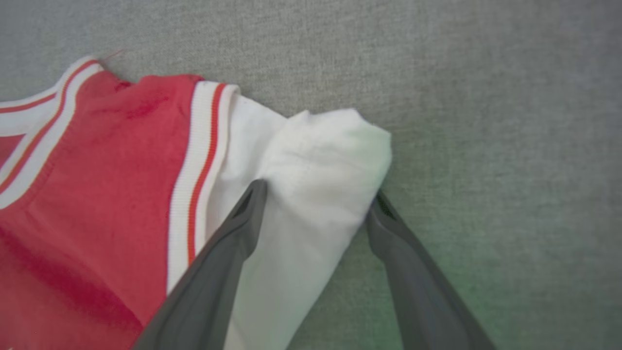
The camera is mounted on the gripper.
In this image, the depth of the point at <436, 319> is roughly 5.8 cm.
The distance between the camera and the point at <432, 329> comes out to 5.7 cm.
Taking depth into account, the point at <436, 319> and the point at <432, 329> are 0.3 cm apart.
